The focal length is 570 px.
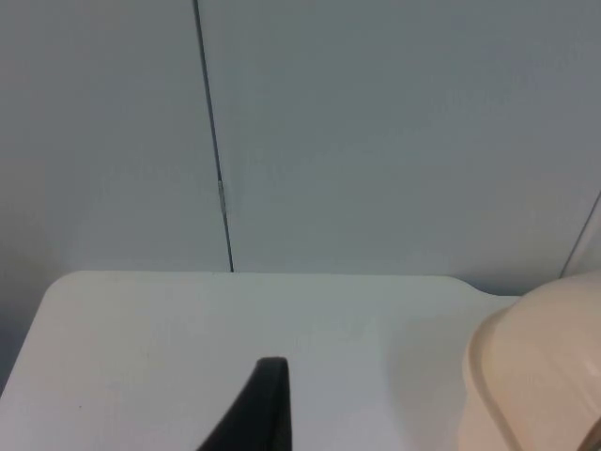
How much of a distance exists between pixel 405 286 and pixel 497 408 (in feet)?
0.895

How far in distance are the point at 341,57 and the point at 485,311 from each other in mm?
350

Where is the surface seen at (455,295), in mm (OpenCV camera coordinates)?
(182, 72, 693)

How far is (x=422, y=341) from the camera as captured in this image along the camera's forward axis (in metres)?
0.643

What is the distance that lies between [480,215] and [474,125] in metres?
0.124

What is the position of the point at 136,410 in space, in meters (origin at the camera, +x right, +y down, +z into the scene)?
(-0.167, 0.174, 0.578)

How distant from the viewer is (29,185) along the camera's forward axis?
0.606 meters

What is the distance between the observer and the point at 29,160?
58.1cm

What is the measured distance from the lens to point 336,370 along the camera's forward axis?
0.614 metres

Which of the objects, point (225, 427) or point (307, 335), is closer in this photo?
point (225, 427)

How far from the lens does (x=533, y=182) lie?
60.0cm

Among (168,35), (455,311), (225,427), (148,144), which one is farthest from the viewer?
(455,311)

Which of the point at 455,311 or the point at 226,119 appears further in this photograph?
the point at 455,311

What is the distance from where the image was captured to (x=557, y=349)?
39.6 cm

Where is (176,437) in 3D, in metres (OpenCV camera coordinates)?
(-0.123, 0.194, 0.557)

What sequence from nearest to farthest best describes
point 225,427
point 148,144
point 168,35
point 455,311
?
1. point 225,427
2. point 168,35
3. point 148,144
4. point 455,311

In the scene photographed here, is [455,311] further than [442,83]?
Yes

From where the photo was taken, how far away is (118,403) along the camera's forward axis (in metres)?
0.583

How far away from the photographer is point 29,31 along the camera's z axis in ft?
1.575

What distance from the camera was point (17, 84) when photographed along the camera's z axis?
0.517 m

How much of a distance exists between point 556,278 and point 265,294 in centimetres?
35.4

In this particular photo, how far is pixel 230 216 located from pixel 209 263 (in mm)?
87

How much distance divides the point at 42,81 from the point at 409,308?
0.450 metres
